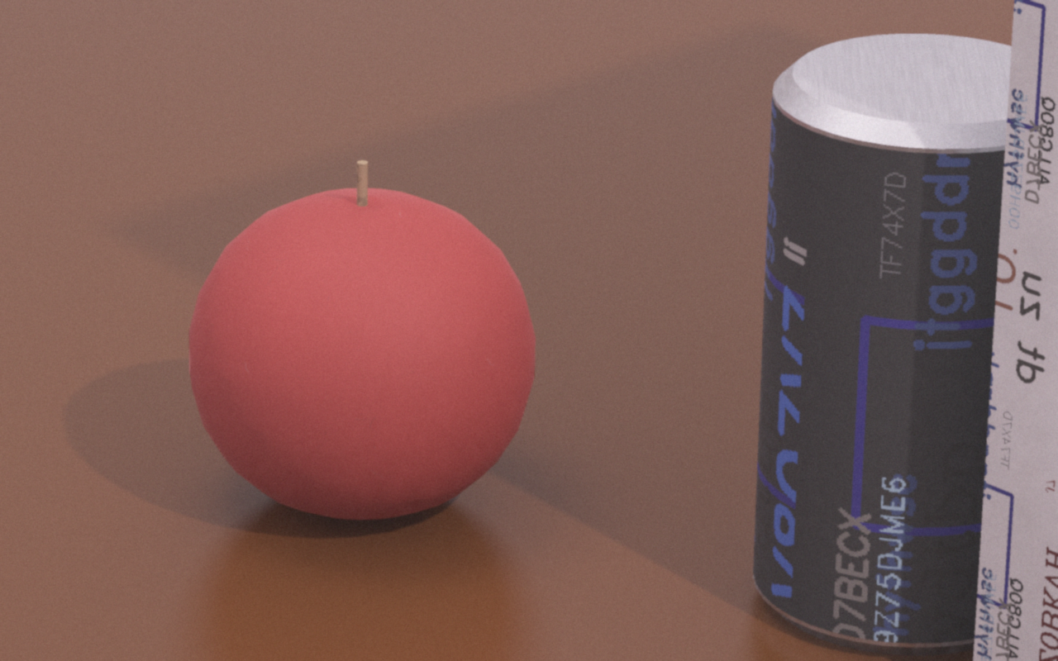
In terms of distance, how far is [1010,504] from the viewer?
2.908 ft

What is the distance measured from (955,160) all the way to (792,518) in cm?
9.3

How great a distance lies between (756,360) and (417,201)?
13.5 centimetres

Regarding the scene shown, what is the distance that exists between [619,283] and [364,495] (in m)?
0.18

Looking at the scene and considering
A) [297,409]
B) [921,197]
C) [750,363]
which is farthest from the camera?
[750,363]

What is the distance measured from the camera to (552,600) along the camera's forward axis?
953mm

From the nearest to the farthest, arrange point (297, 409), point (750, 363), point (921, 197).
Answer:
point (921, 197) → point (297, 409) → point (750, 363)

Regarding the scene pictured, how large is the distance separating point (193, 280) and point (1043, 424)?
317 millimetres

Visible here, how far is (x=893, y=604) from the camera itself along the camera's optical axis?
922 mm

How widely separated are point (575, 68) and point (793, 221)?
387 millimetres

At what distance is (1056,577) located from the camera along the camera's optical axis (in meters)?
0.88

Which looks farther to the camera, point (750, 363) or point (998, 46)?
point (750, 363)

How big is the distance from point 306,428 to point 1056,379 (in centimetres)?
17.7

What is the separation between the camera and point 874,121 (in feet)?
2.91

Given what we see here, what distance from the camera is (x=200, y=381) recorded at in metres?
0.97

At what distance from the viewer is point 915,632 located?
924mm

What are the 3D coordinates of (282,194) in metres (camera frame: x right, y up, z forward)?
(-0.068, 0.037, 1.183)

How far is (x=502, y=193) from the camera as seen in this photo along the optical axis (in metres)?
1.19

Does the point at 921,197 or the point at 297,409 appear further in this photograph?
the point at 297,409

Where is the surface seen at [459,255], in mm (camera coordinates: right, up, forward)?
(-16, 17, 963)

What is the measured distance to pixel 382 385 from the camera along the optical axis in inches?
37.32

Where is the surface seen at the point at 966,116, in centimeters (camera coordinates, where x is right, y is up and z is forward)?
(9.0, 4.4, 88.8)

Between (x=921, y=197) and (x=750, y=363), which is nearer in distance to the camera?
(x=921, y=197)
